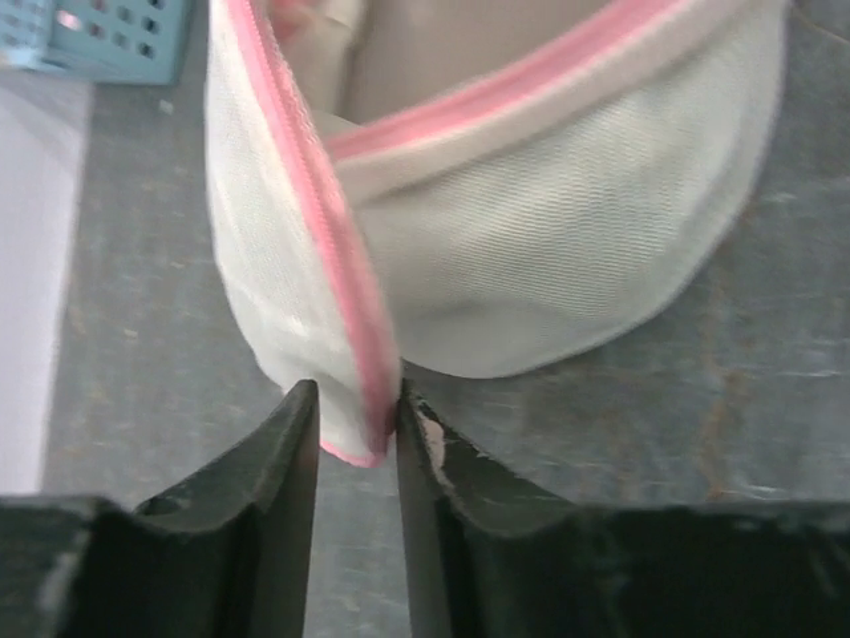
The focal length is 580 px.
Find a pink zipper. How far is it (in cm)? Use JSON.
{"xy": [332, 229], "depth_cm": 11.1}
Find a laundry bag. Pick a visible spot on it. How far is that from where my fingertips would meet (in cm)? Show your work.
Where the fingertips would meet: pixel (356, 392), depth ≈ 14.9 cm
Laundry bag: pixel (485, 158), depth ≈ 11.2 cm
Forward = object depth - fingertip depth = 11.2 - 14.9 = -3.7 cm
Right of the fingertips ≈ 2.6 cm
Down from the fingertips ≈ -5.0 cm
Straight-line distance = √(forward² + right² + down²) = √((-3.7)² + 2.6² + (-5.0)²) = 6.7 cm
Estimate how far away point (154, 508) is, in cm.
7.3
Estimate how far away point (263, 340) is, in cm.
15.0
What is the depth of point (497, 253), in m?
0.121
